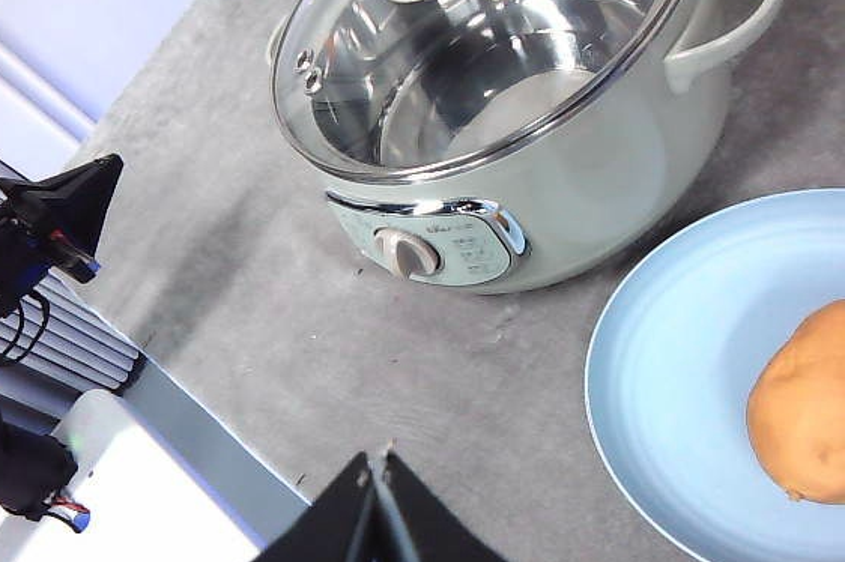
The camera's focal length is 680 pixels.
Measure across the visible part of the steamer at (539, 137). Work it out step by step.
Real size: about 23.9 cm
Endpoints: (284, 137), (719, 137)
Apparent size = 719 - 284 = 435 px
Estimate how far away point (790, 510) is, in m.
0.306
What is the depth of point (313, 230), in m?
0.546
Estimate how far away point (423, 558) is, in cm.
8.9
